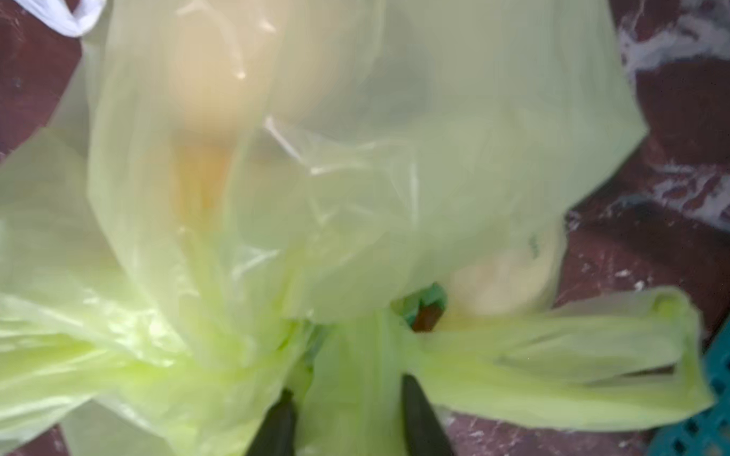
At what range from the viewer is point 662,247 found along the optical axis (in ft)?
0.590

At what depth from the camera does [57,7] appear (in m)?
0.163

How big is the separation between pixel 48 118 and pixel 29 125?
0.043 feet

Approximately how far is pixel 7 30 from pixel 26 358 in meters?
0.183

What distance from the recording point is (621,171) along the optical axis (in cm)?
17.2

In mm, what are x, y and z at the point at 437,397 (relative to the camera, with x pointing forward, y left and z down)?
(99, -18, 40)

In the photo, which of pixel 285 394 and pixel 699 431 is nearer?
pixel 285 394

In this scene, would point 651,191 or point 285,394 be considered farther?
point 651,191

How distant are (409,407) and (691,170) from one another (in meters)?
0.174

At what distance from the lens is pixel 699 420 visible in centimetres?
18.2

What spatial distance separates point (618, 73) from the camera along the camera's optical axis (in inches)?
6.06

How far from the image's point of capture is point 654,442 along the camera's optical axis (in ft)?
0.661

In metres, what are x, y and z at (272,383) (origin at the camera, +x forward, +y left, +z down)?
(0.084, 0.021, 0.032)

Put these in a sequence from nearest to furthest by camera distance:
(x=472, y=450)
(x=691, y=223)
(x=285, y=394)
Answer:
(x=285, y=394) → (x=691, y=223) → (x=472, y=450)

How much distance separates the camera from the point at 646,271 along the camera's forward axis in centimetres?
18.3

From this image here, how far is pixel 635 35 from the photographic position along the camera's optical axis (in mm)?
156

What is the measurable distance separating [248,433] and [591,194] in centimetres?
17.1

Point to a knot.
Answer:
[304, 333]
